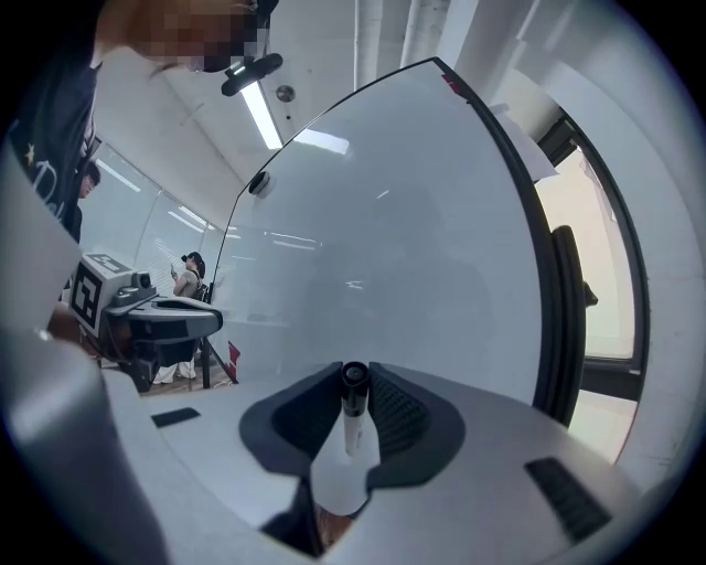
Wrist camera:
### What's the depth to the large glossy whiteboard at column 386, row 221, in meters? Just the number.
0.20

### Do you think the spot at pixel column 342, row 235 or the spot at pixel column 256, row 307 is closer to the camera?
spot at pixel column 342, row 235

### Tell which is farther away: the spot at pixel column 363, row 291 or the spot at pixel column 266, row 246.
spot at pixel column 266, row 246

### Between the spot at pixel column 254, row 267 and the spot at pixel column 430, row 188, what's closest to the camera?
spot at pixel column 430, row 188

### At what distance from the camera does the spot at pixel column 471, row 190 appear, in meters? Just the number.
0.15

